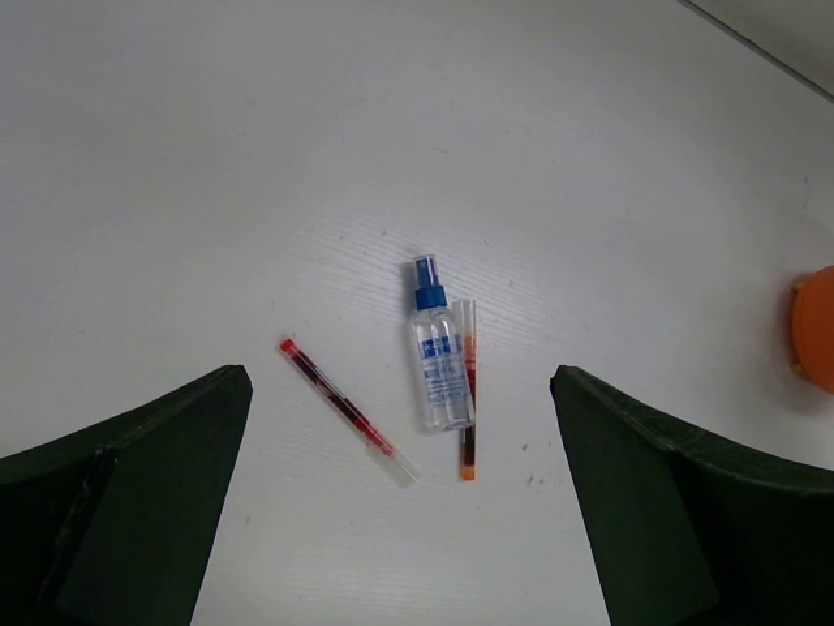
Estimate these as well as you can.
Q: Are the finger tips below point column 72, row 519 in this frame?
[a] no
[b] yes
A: a
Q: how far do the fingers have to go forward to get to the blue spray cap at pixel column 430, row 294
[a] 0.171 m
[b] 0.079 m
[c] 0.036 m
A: a
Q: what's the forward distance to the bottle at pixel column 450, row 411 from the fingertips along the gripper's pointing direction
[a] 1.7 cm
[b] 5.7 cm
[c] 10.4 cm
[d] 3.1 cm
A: c
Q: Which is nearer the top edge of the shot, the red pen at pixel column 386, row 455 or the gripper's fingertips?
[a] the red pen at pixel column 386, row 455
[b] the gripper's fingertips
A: b
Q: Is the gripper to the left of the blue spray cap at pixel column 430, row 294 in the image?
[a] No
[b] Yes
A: b
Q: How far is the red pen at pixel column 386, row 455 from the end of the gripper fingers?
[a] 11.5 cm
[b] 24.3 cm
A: b
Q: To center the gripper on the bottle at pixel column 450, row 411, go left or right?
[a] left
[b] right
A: b
